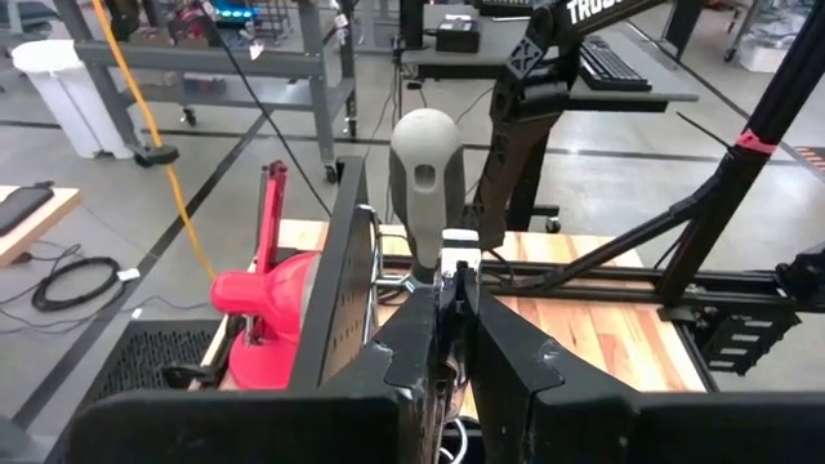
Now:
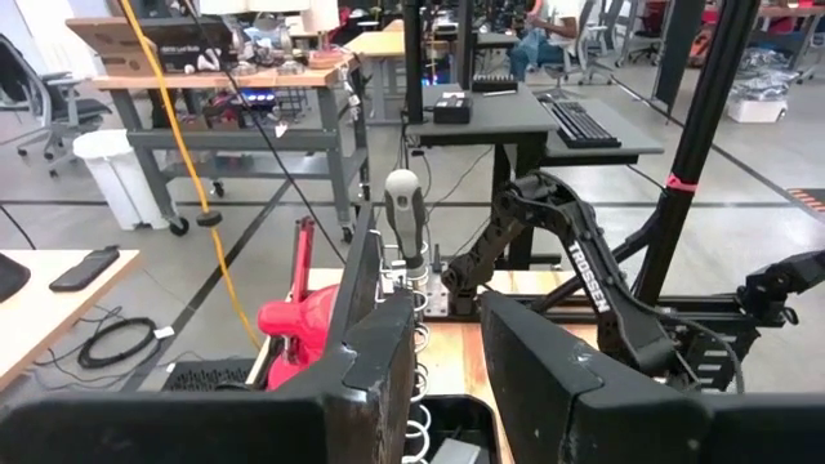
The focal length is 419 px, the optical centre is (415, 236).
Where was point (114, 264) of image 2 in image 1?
[45, 206]
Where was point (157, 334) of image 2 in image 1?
[121, 276]
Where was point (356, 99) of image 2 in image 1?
[343, 20]
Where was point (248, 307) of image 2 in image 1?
[218, 254]
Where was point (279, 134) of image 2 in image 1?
[254, 56]
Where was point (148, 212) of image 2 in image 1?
[109, 139]
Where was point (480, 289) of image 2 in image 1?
[485, 255]
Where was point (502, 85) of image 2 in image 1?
[514, 10]
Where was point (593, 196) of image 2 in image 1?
[595, 144]
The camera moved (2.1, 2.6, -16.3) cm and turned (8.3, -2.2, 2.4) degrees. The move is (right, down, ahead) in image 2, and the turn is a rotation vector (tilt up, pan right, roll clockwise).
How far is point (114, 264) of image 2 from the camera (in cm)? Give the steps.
Same point in image 1: (45, 206)
Lens distortion: small
With the camera's turn undone = (45, 206) rotated by (-8.3, 2.2, -2.4) degrees = (72, 282)
Shift in x = 72 - 114 = -42 px
Pixels from centre = 72 - 415 = -343 px
Depth = (focal length * move right - pixels from centre * move ahead) / shift = (419 * 2.1 - (-343) * (-16.3)) / (-42) = (879.9 - 5590.9) / (-42) = -4711 / (-42) = 112.2 cm
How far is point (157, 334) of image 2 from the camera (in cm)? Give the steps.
Same point in image 1: (121, 276)
Lens distortion: small
With the camera's turn undone = (121, 276) rotated by (-8.3, 2.2, -2.4) degrees = (140, 349)
Shift in x = 140 - 157 = -17 px
Pixels from centre = 140 - 415 = -275 px
Depth = (focal length * move right - pixels from centre * move ahead) / shift = (419 * 2.1 - (-275) * (-16.3)) / (-17) = (879.9 - 4482.5) / (-17) = -3602.6 / (-17) = 211.9 cm
